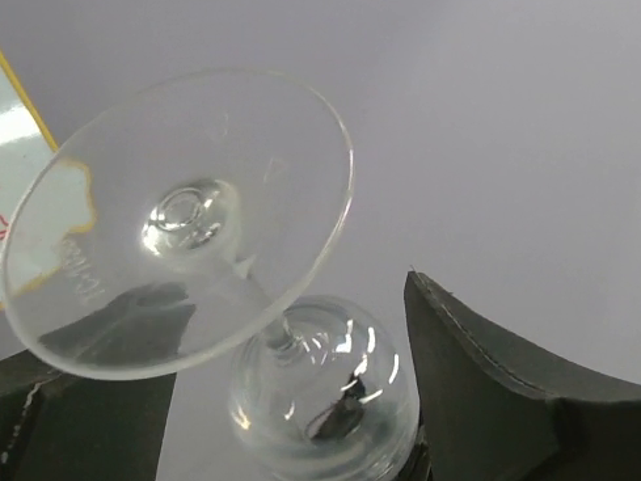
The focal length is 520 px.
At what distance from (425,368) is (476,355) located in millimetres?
40

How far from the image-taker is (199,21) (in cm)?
55.4

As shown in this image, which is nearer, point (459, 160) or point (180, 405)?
point (459, 160)

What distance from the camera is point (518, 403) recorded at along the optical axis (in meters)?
0.066

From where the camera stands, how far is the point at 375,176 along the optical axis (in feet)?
1.909

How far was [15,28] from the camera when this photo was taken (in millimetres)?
556

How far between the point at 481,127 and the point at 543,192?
0.103m

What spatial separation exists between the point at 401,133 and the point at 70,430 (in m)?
0.530

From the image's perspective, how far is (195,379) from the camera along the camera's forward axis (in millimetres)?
635

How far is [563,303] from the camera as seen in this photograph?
0.609 metres

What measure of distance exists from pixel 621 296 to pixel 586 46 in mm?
291

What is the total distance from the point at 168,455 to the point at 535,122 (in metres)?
0.598

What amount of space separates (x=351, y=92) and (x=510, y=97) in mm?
176

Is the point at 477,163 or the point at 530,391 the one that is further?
the point at 477,163

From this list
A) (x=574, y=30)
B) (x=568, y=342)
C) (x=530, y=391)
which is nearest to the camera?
(x=530, y=391)

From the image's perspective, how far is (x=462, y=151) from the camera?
0.574m

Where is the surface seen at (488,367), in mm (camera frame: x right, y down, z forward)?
(26, 20, 81)

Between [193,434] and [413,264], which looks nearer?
[413,264]

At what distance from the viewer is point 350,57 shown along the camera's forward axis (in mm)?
556

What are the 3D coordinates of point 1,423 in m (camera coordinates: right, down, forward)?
(-0.038, 0.022, 0.062)

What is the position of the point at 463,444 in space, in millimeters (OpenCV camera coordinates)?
(25, 36, 92)

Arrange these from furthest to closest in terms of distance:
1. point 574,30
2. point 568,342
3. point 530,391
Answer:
point 568,342
point 574,30
point 530,391

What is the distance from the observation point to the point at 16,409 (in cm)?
6.5
